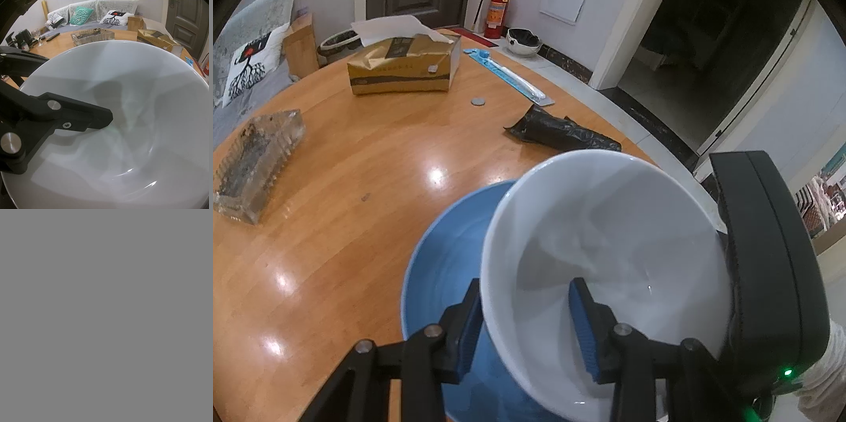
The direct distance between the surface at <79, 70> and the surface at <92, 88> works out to 2.1 centimetres.
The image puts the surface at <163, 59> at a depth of 5.8 centimetres.
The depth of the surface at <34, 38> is 54.5 centimetres.
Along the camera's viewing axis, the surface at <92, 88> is 9.1 centimetres out.
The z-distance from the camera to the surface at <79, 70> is 7.9 centimetres.
